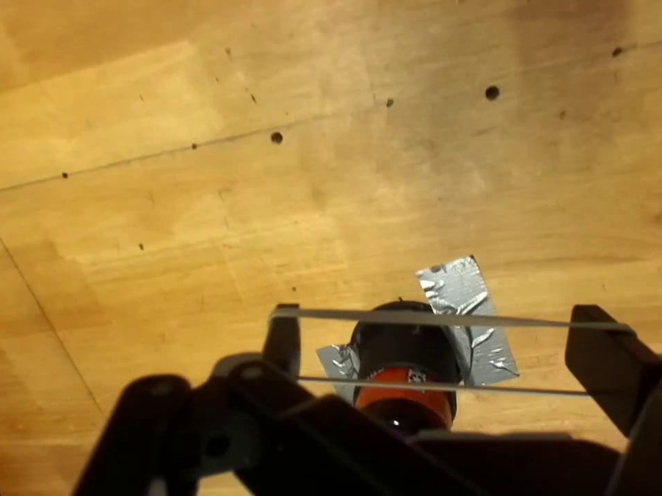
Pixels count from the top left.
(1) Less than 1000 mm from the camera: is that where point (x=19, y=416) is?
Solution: yes
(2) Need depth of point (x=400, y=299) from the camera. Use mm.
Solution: around 437 mm
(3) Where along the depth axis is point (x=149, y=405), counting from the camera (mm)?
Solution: around 103 mm
